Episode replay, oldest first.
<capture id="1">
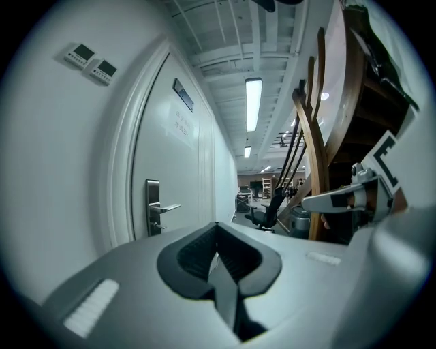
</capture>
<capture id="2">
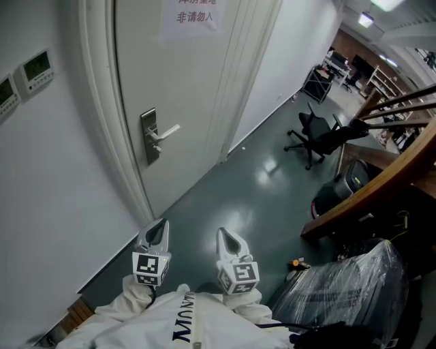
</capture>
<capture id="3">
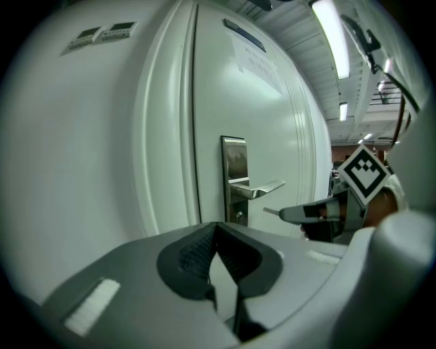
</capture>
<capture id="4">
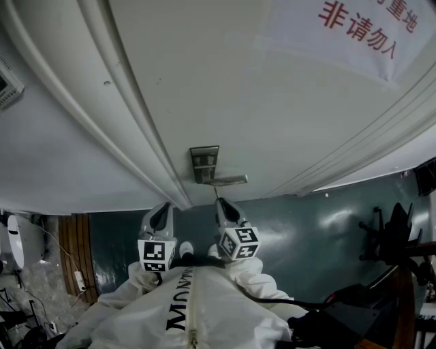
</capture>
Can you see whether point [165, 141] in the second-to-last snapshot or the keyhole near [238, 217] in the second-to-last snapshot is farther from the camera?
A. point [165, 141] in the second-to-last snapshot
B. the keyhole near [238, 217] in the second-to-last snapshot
B. the keyhole near [238, 217] in the second-to-last snapshot
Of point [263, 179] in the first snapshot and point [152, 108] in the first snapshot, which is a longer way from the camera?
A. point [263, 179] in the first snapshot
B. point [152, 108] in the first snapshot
A. point [263, 179] in the first snapshot
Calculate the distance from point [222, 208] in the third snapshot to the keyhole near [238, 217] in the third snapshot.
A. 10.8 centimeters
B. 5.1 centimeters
B. 5.1 centimeters
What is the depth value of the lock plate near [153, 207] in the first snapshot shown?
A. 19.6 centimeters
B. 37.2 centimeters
B. 37.2 centimeters
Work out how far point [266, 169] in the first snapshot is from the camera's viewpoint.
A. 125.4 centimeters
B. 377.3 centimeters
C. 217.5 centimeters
B. 377.3 centimeters
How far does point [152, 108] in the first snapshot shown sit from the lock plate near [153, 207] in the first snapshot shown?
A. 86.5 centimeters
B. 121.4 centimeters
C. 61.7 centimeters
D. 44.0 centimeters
D. 44.0 centimeters
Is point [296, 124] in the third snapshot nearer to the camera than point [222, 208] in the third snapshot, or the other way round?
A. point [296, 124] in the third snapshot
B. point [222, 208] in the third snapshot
B. point [222, 208] in the third snapshot
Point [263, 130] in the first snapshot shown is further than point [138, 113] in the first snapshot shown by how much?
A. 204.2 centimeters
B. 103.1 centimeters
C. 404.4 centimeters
A. 204.2 centimeters
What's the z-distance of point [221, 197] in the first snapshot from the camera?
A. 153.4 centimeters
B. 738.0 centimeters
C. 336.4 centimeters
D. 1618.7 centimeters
A. 153.4 centimeters
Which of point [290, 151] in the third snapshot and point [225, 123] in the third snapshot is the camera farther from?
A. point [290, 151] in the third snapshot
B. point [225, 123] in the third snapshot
A. point [290, 151] in the third snapshot
